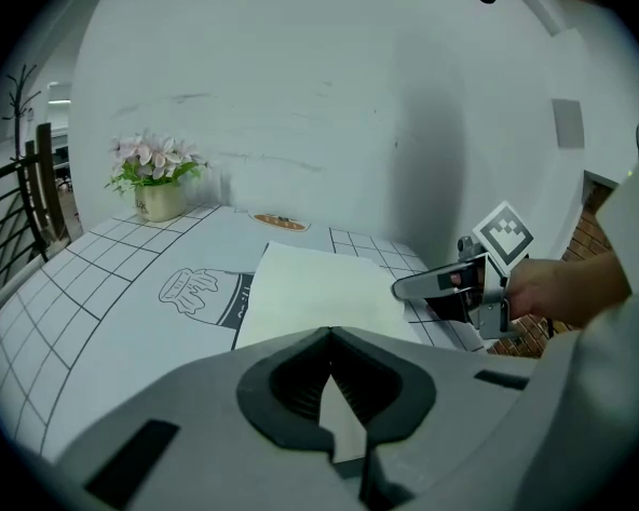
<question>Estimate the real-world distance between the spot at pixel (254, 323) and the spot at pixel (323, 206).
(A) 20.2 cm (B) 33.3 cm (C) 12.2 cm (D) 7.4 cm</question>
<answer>B</answer>
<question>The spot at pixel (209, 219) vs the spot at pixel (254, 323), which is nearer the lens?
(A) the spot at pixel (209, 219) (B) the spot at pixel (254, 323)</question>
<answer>B</answer>
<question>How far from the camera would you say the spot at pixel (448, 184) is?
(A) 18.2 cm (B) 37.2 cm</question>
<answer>B</answer>
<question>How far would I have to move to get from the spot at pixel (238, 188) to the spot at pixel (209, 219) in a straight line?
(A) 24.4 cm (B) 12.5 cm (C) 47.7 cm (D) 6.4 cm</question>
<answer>B</answer>
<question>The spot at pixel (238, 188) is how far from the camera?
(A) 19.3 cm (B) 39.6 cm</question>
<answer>B</answer>
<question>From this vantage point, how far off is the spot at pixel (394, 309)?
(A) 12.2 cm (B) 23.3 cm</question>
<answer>B</answer>
